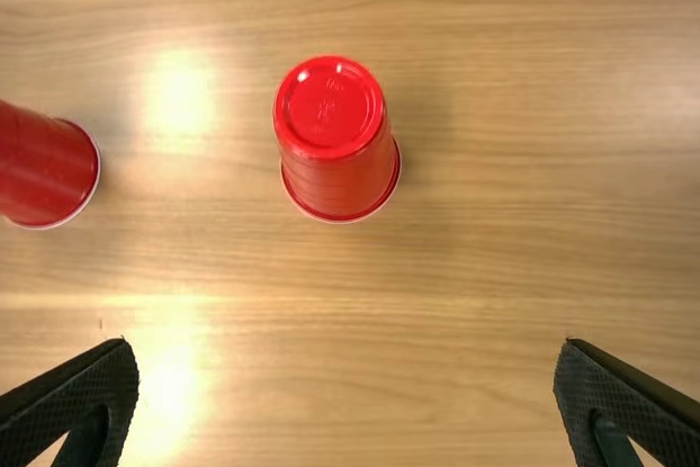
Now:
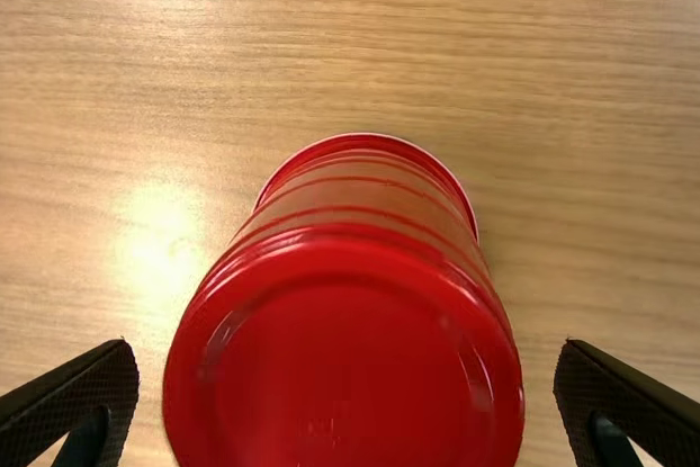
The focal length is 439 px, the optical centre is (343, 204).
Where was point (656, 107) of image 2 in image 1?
[474, 84]
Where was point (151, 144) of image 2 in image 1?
[230, 120]
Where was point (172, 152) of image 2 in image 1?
[241, 123]
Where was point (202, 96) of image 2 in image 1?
[257, 96]
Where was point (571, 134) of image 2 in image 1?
[436, 98]
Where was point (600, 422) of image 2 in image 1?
on the gripper
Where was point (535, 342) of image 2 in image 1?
[437, 204]
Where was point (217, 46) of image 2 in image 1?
[265, 74]
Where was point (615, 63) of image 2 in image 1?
[451, 67]
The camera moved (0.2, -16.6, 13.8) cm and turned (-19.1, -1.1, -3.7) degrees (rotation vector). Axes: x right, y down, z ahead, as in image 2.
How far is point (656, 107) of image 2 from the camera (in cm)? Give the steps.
In image 1: (474, 84)
Lens distortion: small
With the camera's turn undone = (474, 84) rotated by (19.1, 1.1, 3.7) degrees = (520, -86)
Parallax in y = -86 - 107 = -193 px
Pixels from centre = -86 - 204 = -290 px
Depth = (focal length × move down - pixels from centre × move ahead) / parallax = (439 × (-16.6) - (-290) × 13.8) / (-193) = (-7287.4 - (-4002)) / (-193) = -3285.4 / (-193) = 17.0 cm
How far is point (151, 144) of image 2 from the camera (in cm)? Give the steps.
In image 1: (230, 120)
Lens distortion: small
With the camera's turn undone = (230, 120) rotated by (19.1, 1.1, 3.7) degrees = (236, -56)
Parallax in y = -56 - 144 = -200 px
Pixels from centre = -56 - 204 = -260 px
Depth = (focal length × move down - pixels from centre × move ahead) / parallax = (439 × (-16.6) - (-260) × 13.8) / (-200) = (-7287.4 - (-3588)) / (-200) = -3699.4 / (-200) = 18.5 cm
